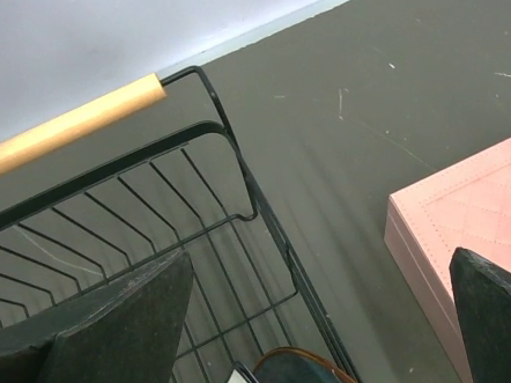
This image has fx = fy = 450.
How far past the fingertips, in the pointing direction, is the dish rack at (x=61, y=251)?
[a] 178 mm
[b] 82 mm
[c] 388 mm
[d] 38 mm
[a] 178 mm
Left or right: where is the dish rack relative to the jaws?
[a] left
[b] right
[a] left
